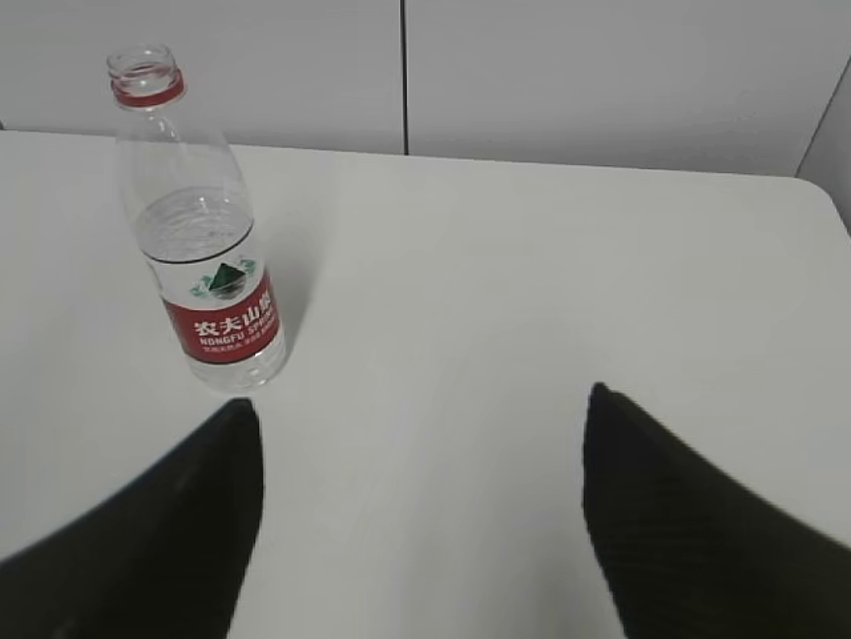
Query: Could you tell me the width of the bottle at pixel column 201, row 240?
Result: 6.2 cm.
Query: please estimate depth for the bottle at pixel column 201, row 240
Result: 34.9 cm.
